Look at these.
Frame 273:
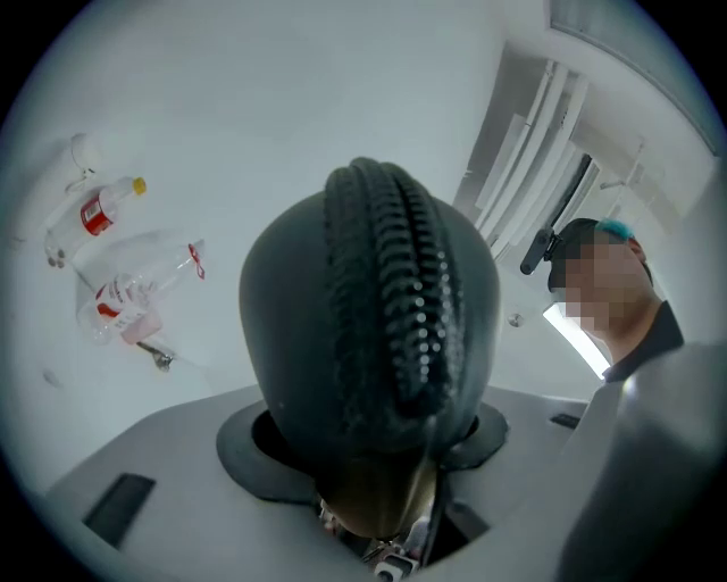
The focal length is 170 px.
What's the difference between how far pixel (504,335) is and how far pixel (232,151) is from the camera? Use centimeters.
196
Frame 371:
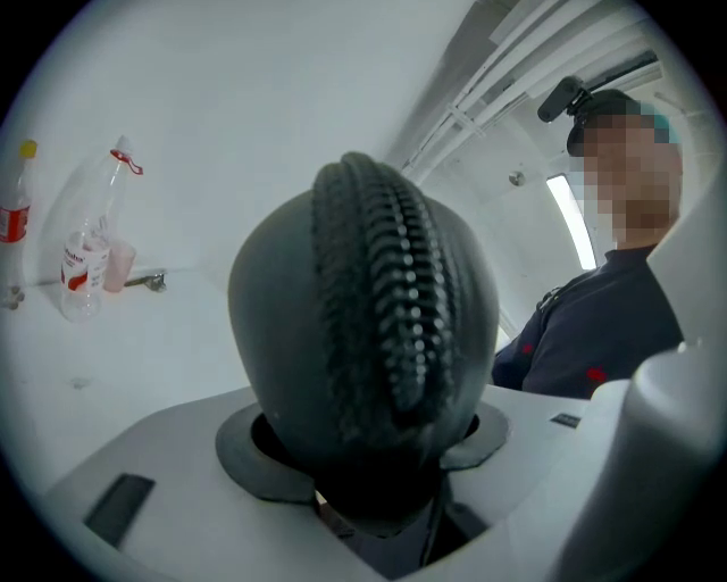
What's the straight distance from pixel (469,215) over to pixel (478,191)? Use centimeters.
49
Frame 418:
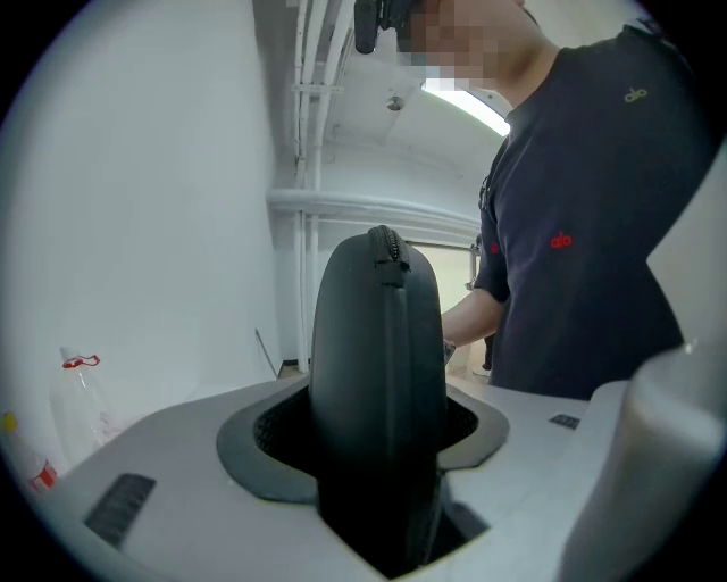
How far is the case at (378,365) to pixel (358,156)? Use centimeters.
293
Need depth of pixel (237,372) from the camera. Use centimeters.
83
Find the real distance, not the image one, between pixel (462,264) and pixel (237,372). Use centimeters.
379
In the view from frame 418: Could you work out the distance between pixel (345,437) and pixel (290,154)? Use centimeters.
278
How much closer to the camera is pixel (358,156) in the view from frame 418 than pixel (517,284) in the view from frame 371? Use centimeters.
46
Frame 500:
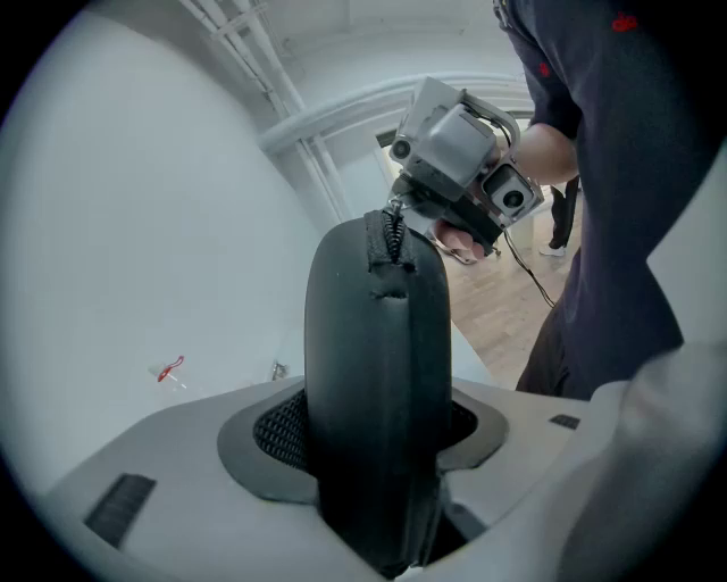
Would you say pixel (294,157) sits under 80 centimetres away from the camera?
No.
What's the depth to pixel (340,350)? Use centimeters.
7
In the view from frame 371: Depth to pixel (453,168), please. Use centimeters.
216
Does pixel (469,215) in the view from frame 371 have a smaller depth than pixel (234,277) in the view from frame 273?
No.
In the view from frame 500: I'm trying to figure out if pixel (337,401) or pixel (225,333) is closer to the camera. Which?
pixel (337,401)
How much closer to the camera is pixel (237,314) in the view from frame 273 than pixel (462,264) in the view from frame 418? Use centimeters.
270
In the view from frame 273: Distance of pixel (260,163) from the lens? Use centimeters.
30
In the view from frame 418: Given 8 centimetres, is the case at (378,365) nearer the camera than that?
Yes.
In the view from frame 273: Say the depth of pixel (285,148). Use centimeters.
31
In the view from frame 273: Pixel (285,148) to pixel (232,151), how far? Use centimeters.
12
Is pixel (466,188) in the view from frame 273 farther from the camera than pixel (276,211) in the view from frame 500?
Yes.
